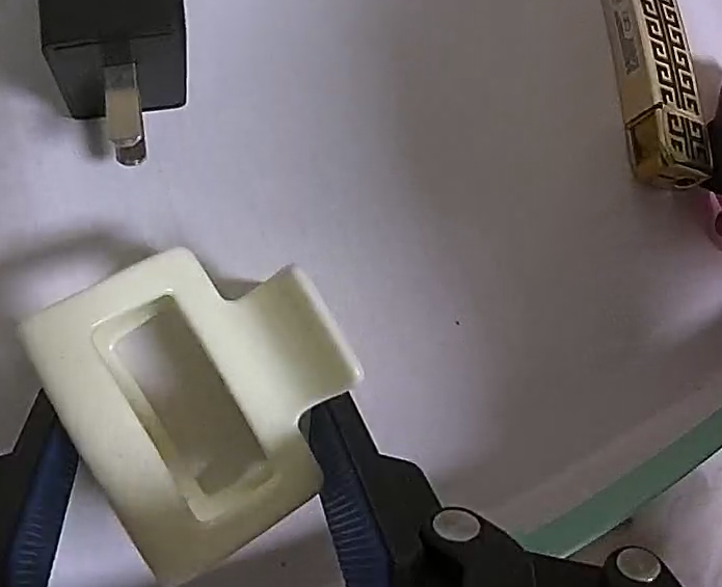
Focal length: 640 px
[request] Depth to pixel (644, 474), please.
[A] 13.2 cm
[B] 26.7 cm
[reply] A
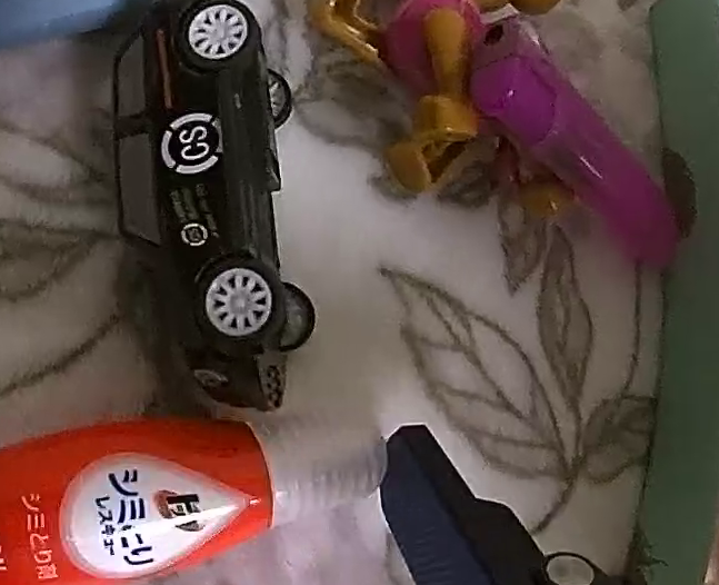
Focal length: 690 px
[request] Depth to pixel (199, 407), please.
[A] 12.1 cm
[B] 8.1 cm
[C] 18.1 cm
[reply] A
